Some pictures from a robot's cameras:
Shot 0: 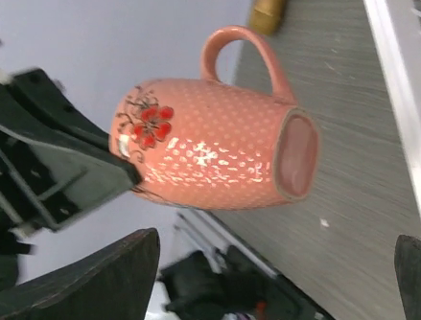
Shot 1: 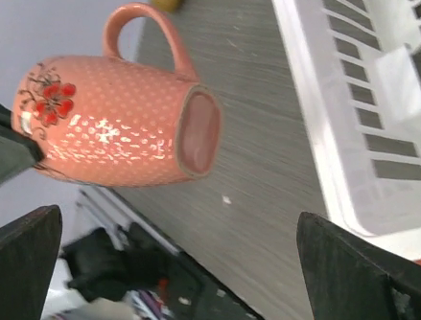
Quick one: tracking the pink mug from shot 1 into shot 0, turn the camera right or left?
Right.
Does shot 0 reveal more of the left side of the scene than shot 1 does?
Yes.
